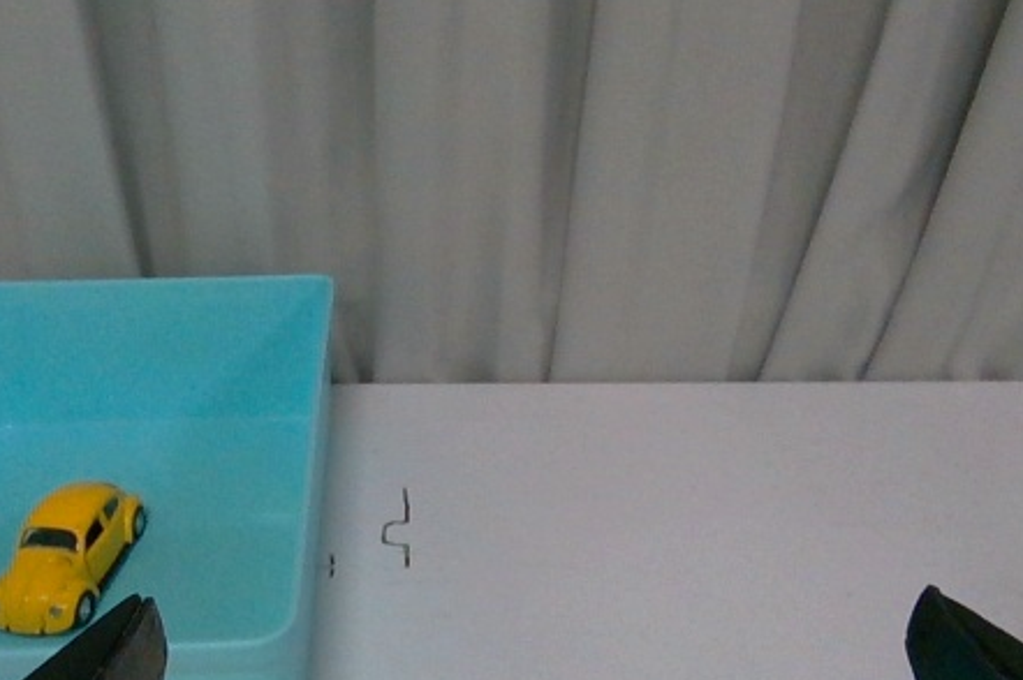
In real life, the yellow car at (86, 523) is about 85 millimeters long.
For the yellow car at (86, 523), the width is 46 millimeters.
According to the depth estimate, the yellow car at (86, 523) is 450 millimeters from the camera.
